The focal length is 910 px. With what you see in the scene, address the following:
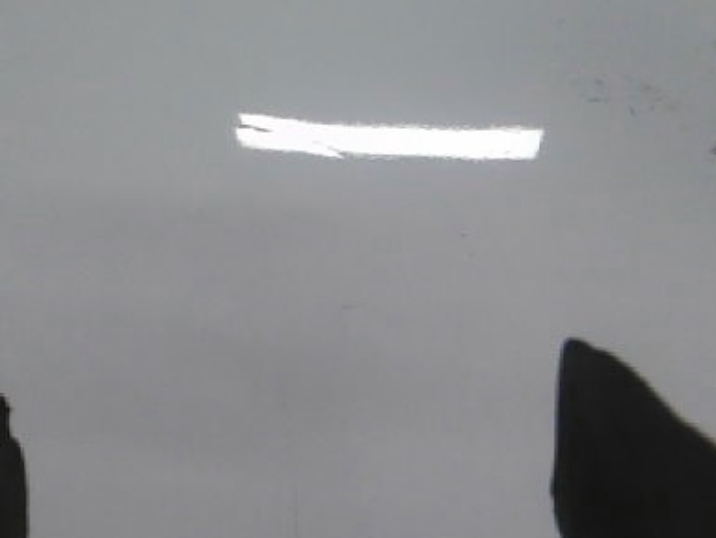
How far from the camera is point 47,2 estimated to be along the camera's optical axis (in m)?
0.361

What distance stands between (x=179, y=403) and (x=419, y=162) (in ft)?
0.455

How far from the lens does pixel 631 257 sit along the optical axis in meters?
0.380

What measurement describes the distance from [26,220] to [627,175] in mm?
245

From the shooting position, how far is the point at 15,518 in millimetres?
110

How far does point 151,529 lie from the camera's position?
0.379m

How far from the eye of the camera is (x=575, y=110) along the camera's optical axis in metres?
0.376

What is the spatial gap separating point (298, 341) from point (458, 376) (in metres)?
0.066

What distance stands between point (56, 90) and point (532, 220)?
20.2 centimetres

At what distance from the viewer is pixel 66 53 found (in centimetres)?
36.3

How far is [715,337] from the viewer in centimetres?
38.4

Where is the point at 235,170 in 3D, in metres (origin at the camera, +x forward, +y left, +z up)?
(0.370, 0.050, 0.040)

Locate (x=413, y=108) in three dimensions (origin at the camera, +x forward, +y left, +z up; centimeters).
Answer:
(37.1, -2.3, 6.5)

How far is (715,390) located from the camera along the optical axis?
385 mm

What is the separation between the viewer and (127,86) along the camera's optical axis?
36.5cm

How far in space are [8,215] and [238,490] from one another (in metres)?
0.148

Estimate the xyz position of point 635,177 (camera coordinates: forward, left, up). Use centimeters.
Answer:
(37.9, -11.1, 3.7)

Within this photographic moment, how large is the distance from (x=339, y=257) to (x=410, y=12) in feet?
0.340
